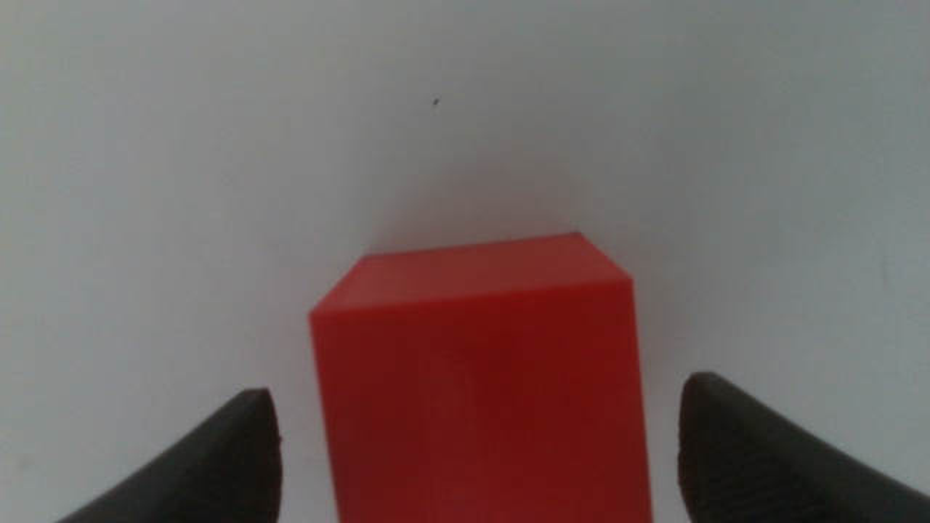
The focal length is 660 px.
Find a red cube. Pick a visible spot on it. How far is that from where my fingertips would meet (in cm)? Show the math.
Where the fingertips would meet: pixel (492, 422), depth: about 11.9 cm
Red cube: pixel (480, 384), depth: about 10.7 cm
Forward = object depth - fingertip depth = 10.7 - 11.9 = -1.2 cm
Right of the fingertips: about -0.2 cm
Down from the fingertips: about -0.9 cm
Total distance = sqrt(forward^2 + right^2 + down^2) = sqrt((-1.2)^2 + (-0.2)^2 + (-0.9)^2) = 1.5 cm
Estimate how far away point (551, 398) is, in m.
0.108
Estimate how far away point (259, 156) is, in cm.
15.5
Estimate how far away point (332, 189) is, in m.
0.156
